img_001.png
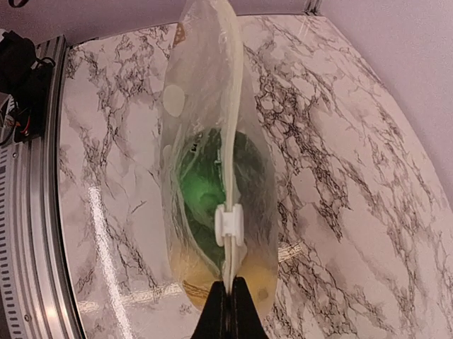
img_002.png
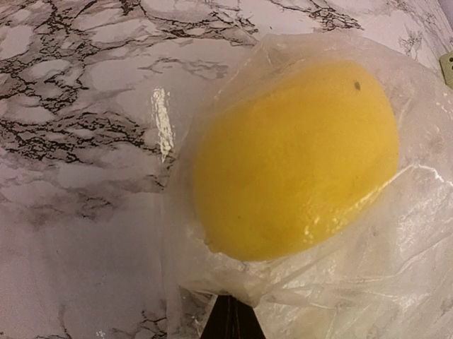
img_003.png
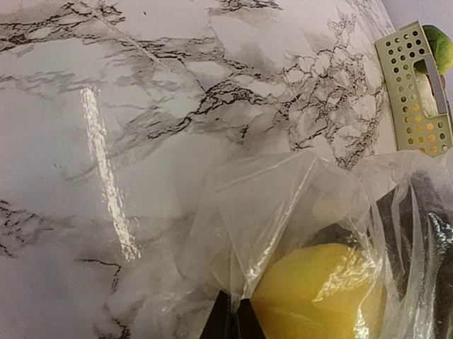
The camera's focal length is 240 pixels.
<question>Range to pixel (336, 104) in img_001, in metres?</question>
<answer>around 0.430 m</answer>
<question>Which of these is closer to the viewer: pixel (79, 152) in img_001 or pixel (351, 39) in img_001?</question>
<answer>pixel (79, 152) in img_001</answer>
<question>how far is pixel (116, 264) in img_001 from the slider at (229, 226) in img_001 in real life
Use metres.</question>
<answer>around 0.269 m</answer>
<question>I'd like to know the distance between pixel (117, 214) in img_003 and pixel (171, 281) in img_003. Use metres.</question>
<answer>around 0.035 m</answer>
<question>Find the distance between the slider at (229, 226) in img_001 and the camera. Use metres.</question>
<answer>around 0.080 m</answer>
